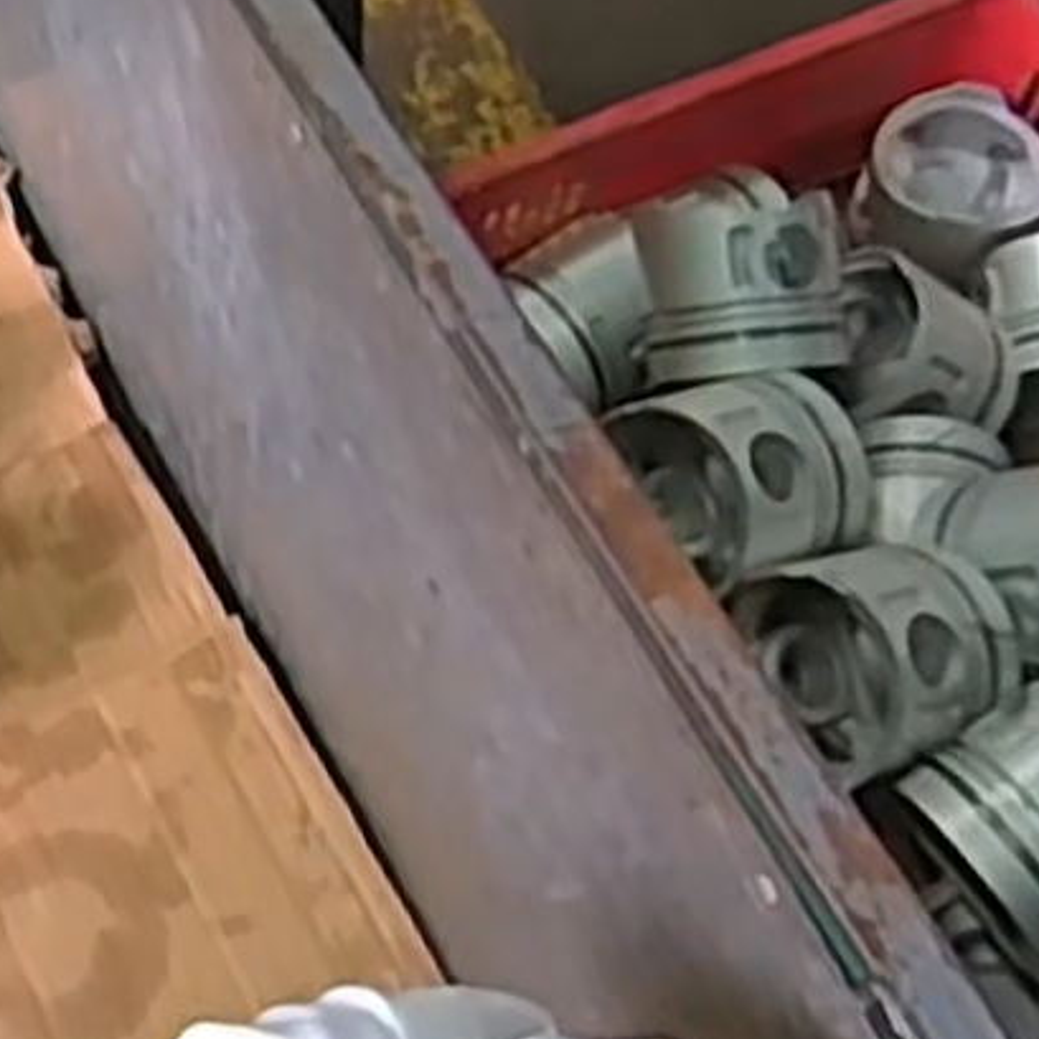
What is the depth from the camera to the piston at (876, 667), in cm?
91.5
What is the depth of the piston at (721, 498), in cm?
96.0
